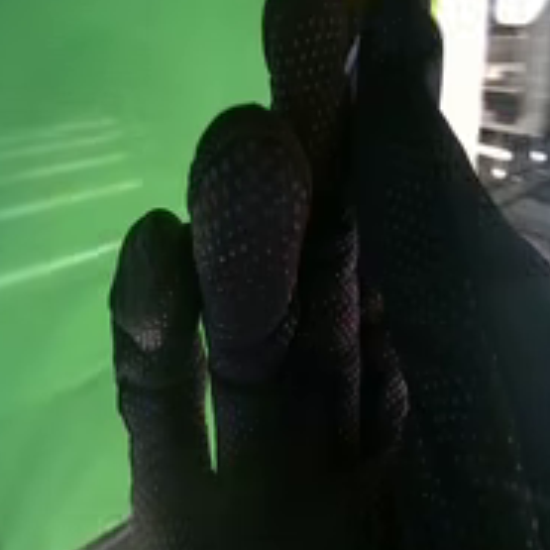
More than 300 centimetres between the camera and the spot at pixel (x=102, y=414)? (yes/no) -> No.
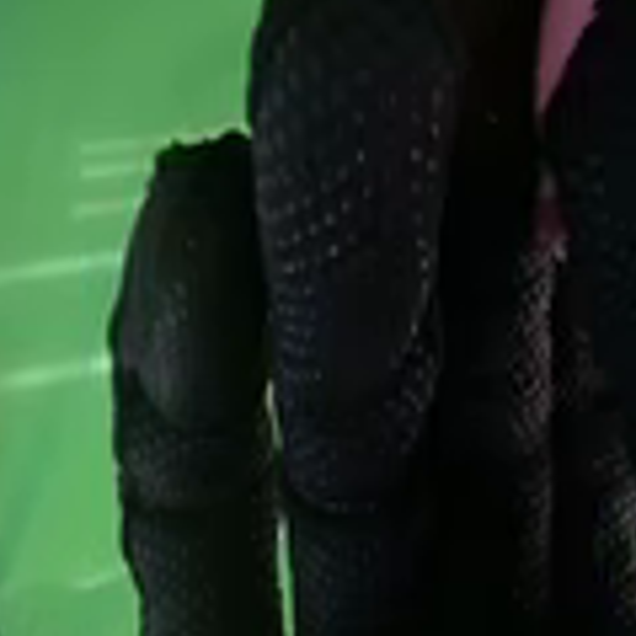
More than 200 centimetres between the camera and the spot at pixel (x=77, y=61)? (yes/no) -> No.
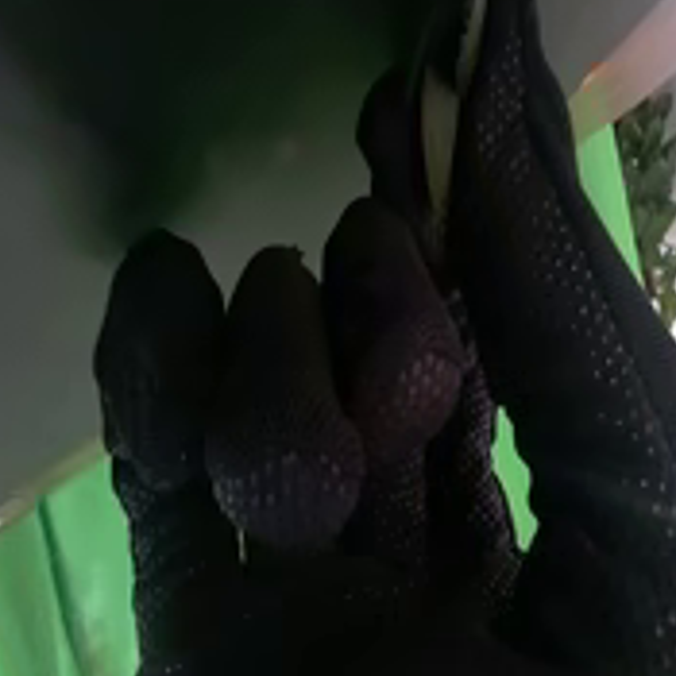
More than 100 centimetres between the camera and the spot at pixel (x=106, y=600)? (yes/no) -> Yes.
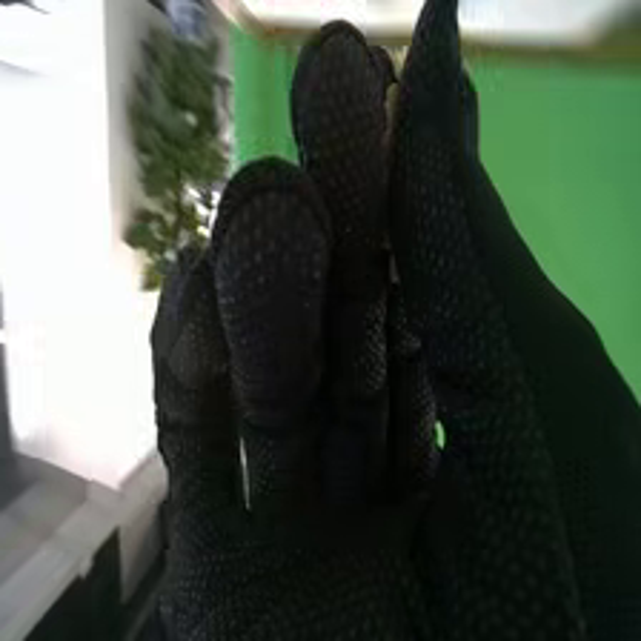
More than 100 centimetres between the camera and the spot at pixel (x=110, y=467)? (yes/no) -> Yes.
